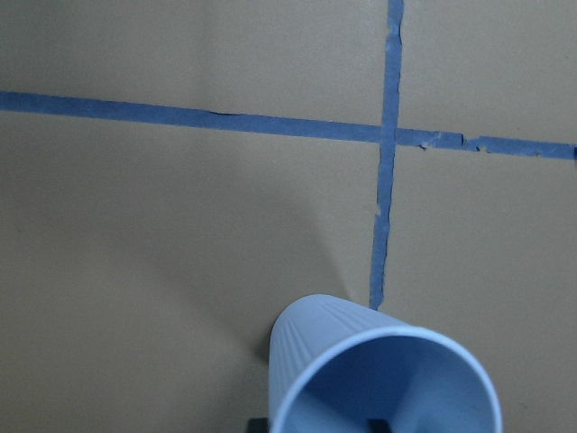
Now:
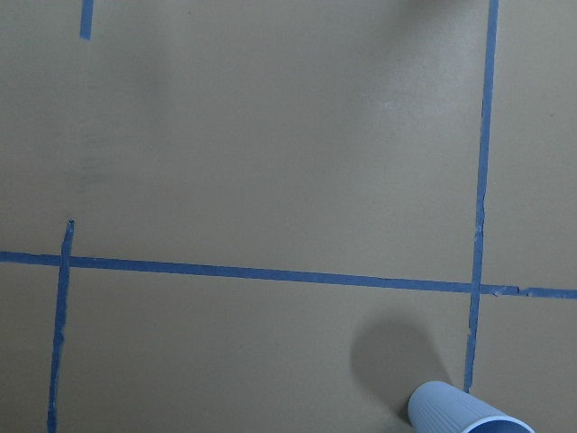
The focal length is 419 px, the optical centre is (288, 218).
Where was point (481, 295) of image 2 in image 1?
[399, 147]
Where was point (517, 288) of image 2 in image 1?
[460, 136]
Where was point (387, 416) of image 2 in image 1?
[236, 354]
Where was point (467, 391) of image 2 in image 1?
[373, 308]
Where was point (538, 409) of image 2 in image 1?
[495, 339]
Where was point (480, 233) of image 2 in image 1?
[395, 37]
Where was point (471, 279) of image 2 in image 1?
[381, 118]
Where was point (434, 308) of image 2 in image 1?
[315, 169]
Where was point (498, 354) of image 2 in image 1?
[427, 248]
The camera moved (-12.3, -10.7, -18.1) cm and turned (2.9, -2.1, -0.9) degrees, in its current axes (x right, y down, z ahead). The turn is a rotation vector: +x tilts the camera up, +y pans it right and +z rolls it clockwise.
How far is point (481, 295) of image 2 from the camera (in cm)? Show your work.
Same point in image 1: (399, 147)
Lens distortion: small
Corrected for the turn = (399, 147) rotated by (-2.9, 2.1, 0.9) degrees = (416, 170)
Disparity in y = 170 − 295 = -125 px
Pixels from centre = 170 − 218 = -48 px
Depth = (focal length × move down − pixels from centre × move ahead) / disparity = (419 × (-10.7) − (-48) × (-18.1)) / (-125) = (-4483.3 − 868.8) / (-125) = -5352.1 / (-125) = 42.8 cm
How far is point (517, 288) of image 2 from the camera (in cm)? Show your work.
Same point in image 1: (460, 136)
Lens distortion: small
Corrected for the turn = (460, 136) rotated by (-2.9, 2.1, 0.9) degrees = (478, 160)
Disparity in y = 160 − 288 = -128 px
Pixels from centre = 160 − 218 = -58 px
Depth = (focal length × move down − pixels from centre × move ahead) / disparity = (419 × (-10.7) − (-58) × (-18.1)) / (-128) = (-4483.3 − 1049.8) / (-128) = -5533.1 / (-128) = 43.2 cm
